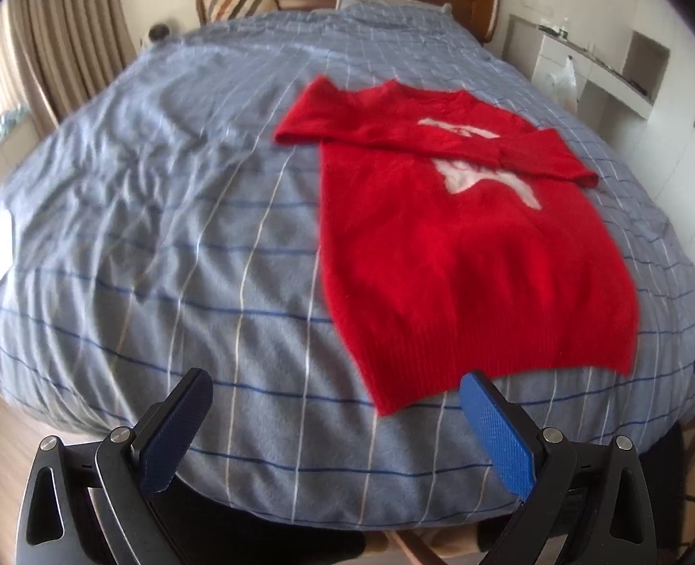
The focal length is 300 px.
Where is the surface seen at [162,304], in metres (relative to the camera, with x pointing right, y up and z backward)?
(-0.134, -0.016, -0.186)

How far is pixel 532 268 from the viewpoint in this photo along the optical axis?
20.2cm

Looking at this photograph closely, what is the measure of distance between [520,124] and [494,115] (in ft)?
0.161

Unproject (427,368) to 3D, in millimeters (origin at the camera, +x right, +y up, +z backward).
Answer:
(51, -55, -180)

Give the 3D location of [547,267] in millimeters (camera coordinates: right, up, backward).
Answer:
(162, 13, -200)

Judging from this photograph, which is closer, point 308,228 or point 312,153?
point 308,228

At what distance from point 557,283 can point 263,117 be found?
0.385 m

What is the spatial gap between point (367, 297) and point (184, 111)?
43.6 cm

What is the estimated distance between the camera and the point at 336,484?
166mm

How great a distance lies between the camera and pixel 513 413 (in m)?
0.075

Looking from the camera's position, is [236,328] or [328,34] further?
[328,34]

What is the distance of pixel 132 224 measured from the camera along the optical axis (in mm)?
226

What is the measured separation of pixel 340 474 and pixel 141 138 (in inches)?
19.09

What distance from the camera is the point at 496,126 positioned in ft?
1.228

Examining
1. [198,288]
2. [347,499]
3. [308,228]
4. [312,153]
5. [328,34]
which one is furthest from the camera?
[328,34]

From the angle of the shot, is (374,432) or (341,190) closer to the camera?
(374,432)

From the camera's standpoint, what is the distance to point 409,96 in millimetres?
403

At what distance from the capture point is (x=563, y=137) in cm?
41.7

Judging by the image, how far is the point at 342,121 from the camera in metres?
0.307

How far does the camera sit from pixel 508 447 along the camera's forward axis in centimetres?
6.7

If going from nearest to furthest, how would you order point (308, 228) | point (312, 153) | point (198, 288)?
point (198, 288)
point (308, 228)
point (312, 153)

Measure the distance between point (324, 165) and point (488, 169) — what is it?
0.589 ft

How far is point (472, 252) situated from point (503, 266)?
2.7 centimetres
